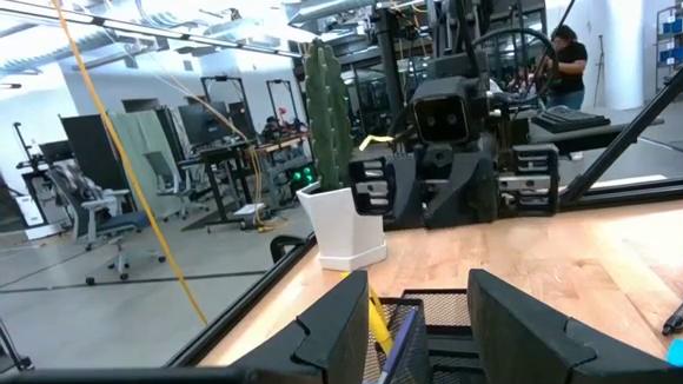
**The black pen sits on which side of the fingers, left or right?**
right

**How far forward is the black pen, measured from the fingertips along where the gripper points?**
208 mm

